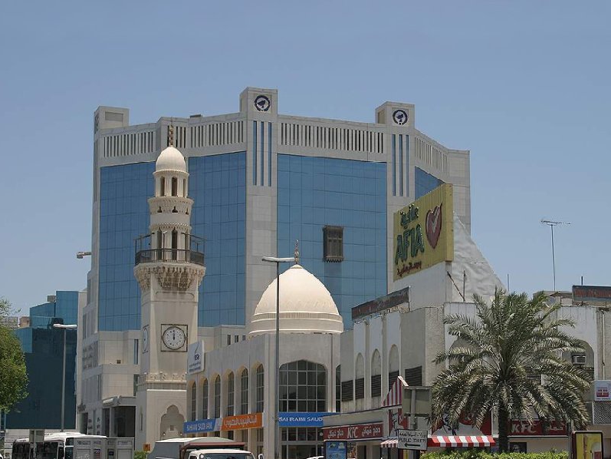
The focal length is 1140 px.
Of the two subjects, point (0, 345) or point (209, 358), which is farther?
point (209, 358)

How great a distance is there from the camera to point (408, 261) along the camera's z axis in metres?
58.0

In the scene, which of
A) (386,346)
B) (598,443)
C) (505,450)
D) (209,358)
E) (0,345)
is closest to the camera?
(598,443)

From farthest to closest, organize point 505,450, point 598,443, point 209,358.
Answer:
point 209,358, point 505,450, point 598,443

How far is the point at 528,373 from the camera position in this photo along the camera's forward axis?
4544 centimetres

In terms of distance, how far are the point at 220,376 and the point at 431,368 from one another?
94.2 ft

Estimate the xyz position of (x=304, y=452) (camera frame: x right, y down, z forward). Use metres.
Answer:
(-0.05, 13.21, 67.62)

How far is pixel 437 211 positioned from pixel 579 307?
7.98 m

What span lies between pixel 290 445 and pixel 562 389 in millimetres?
26083

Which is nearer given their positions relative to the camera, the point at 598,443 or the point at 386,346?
the point at 598,443

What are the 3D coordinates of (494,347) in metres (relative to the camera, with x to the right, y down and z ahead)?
(7.38, 4.59, 44.44)

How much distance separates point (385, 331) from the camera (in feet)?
180

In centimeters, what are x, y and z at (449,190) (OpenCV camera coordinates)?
(666, -179, 5269)

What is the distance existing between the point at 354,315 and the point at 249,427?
12.5 meters

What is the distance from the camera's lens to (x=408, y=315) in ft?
170

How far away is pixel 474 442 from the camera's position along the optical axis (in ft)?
157

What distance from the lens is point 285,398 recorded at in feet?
221

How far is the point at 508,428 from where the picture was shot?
4569cm

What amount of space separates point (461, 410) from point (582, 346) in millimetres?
9072

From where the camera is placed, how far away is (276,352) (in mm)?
48937

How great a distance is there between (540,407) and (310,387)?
85.7 ft

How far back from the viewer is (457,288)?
52909mm
